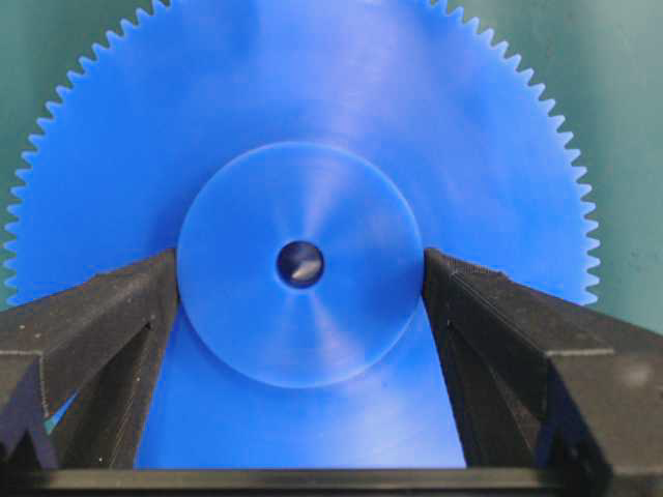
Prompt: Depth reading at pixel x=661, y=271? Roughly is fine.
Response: 23 cm

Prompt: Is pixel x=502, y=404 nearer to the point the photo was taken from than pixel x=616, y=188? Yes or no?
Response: yes

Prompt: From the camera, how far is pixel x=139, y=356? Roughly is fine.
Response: 14 cm

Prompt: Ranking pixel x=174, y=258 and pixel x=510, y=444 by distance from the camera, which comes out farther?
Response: pixel x=174, y=258

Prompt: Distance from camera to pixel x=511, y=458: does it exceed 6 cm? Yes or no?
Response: yes

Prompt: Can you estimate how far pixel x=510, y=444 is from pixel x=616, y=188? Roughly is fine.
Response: 13 cm

